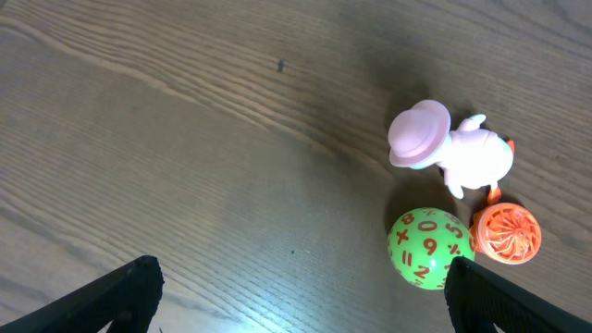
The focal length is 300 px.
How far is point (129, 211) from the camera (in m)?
0.310
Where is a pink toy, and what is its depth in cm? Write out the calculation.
Location: (469, 152)
Endpoints: (396, 118), (505, 173)
Size in the image = sqrt((505 - 396)^2 + (173 - 118)^2) = 122 px
Actual size: about 10.3 cm
Distance = focal length * actual size / size in the image = 300 * 10.3 / 122 = 25.3 cm
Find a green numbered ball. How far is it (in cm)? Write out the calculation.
Location: (428, 235)
Endpoints: (399, 273), (457, 218)
Size in the image = sqrt((457 - 399)^2 + (273 - 218)^2) = 80 px
Actual size: about 6.3 cm
Distance = focal length * actual size / size in the image = 300 * 6.3 / 80 = 23.6 cm
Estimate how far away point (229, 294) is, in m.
0.288
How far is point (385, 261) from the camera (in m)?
0.284
